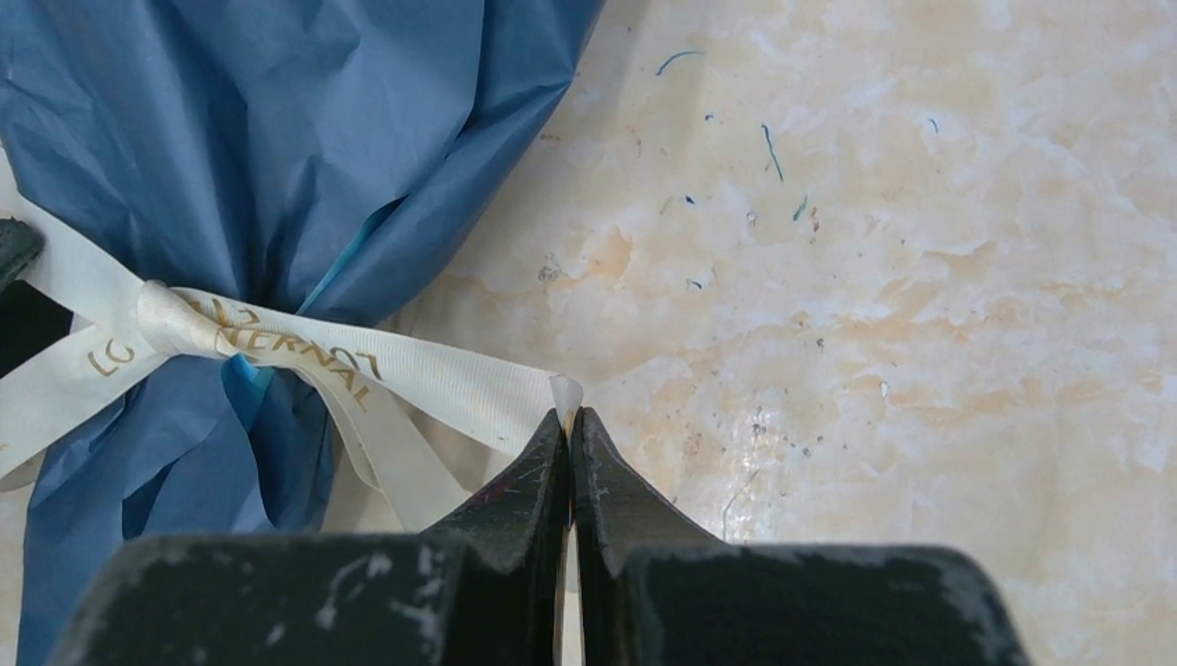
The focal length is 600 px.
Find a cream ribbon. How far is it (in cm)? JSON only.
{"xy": [487, 396], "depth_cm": 16.6}
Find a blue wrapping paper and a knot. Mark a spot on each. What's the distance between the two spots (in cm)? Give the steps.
Blue wrapping paper: at (275, 144), depth ≈ 19.0 cm
Knot: at (178, 329), depth ≈ 17.5 cm
Difference in the image plane ≈ 6.3 cm
Depth difference = 19.0 − 17.5 = 1.5 cm
Total distance = √(difference in the image plane² + depth difference²) = √(6.3² + 1.5²) = 6.5 cm
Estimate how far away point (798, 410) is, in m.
0.234
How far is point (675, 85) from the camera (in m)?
0.244
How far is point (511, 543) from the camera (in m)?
0.070
